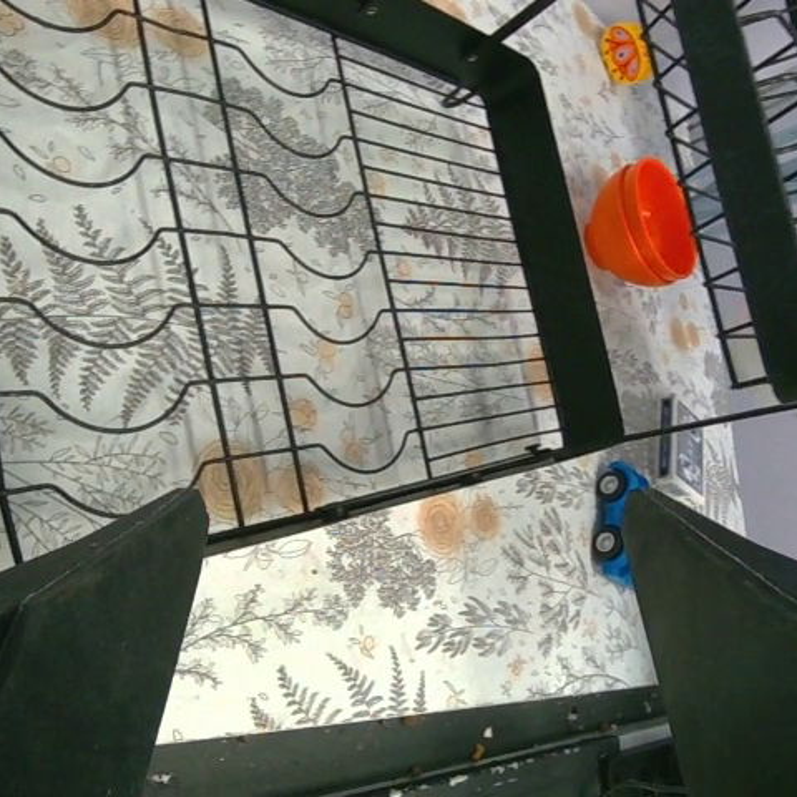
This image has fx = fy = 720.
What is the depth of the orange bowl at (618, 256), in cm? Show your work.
Real span ≈ 8.7 cm
Opposite edges: (602, 189), (634, 283)
Apparent span = √((634 − 602)² + (283 − 189)²) = 99 px
Distance from the camera = focal length × real span / apparent span = 720 × 8.7 / 99 = 63.3 cm
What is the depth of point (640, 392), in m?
0.669
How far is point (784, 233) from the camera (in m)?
0.215
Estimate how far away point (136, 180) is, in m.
0.338
